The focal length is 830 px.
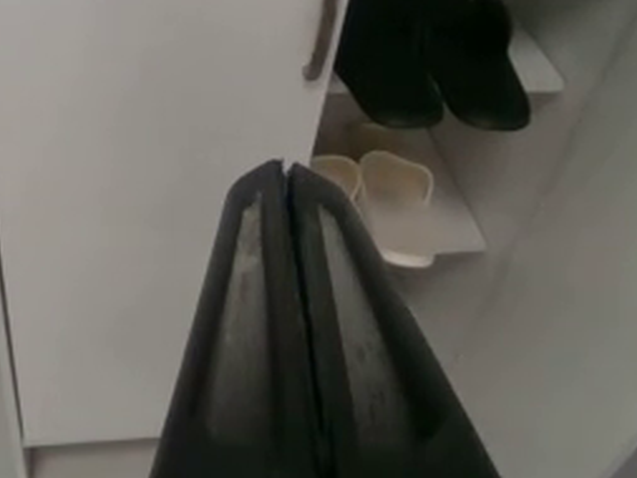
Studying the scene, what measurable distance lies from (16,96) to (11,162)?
2.37 inches

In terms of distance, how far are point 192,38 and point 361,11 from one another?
25.3 centimetres

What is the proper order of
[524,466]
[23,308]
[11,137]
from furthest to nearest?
[524,466]
[23,308]
[11,137]

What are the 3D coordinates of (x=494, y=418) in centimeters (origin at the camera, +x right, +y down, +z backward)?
(20.0, 20.9, -99.0)

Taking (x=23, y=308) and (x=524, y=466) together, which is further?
(x=524, y=466)

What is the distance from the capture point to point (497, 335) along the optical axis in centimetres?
97.5

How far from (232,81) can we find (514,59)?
1.086ft

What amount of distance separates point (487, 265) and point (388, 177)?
0.15 m

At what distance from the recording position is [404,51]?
2.456 ft

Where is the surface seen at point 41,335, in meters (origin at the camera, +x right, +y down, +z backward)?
(-0.262, 0.091, -0.749)

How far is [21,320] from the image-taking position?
0.72 m

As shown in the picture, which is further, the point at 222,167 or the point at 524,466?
the point at 524,466

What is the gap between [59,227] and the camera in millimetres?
652

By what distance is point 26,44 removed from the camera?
0.52m

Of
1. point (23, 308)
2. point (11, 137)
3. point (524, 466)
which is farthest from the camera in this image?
point (524, 466)

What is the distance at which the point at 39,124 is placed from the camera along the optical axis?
56.9cm

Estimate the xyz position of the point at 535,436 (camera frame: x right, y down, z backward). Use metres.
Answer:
(0.231, 0.214, -0.929)

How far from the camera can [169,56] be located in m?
0.56

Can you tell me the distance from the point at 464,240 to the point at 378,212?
0.10 meters

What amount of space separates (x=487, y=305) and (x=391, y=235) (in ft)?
0.51

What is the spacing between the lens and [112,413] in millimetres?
885

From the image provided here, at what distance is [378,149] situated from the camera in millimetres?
991
